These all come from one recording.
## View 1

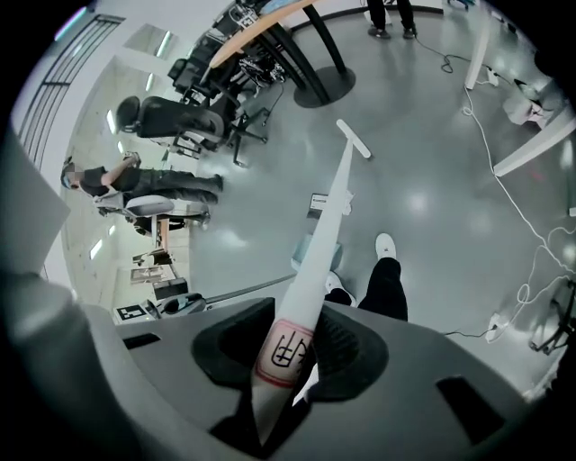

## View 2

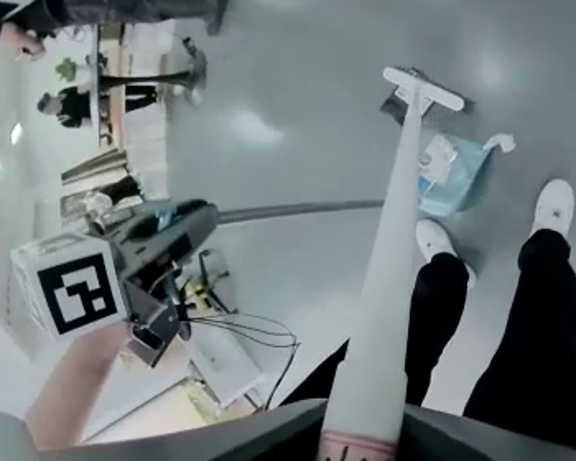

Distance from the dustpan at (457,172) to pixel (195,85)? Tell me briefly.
roughly 2067 mm
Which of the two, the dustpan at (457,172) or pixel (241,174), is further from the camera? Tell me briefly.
Pixel (241,174) is the more distant one.
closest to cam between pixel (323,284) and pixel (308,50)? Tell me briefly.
It looks like pixel (308,50) is nearer.
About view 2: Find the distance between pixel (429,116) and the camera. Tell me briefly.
The depth is 712 mm.
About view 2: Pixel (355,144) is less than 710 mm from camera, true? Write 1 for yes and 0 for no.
0
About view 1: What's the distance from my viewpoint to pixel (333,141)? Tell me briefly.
I'd estimate 866 mm.
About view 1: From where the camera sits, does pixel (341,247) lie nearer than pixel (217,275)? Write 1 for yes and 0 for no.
1
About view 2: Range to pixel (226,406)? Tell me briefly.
Estimated at 2334 mm.
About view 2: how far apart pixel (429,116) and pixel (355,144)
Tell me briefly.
My estimate is 315 mm.
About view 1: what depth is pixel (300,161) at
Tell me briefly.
It's roughly 1021 mm from the lens.
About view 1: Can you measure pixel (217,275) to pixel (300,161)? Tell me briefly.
That's roughly 1786 mm.
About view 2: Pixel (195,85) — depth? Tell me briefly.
Somewhere near 1961 mm.
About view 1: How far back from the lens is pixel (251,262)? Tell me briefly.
About 1315 mm from the camera.
